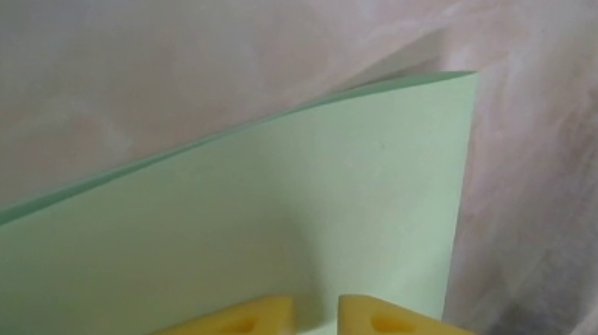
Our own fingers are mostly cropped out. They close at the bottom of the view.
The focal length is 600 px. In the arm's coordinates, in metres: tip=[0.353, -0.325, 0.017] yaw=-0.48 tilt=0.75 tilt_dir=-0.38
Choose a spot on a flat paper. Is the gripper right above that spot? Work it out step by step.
Flat paper: pixel (211, 220)
Going straight down, the gripper lands at: (305, 316)
Error right in the picture ≈ -0.016 m
Error up in the picture ≈ 0.024 m
Picture right, in the arm's axes = (cos(yaw), sin(yaw)) = (cos(-0.48), sin(-0.48)) = (0.887, -0.462)
Picture up, in the arm's axes = (-sin(yaw), cos(yaw)) = (0.462, 0.887)
Move = error right * picture right + error up * picture up = -0.016 * (0.887, -0.462) + 0.024 * (0.462, 0.887) = (-0.003, 0.029) m
Goal = tip + move = (0.353, -0.325) + (-0.003, 0.029) = (0.350, -0.296) m
Length of the move = sqrt((-0.003)^2 + 0.029^2) = 0.029 m
Lined up (within 0.02 m)? 0.029 >= 0.02, so no
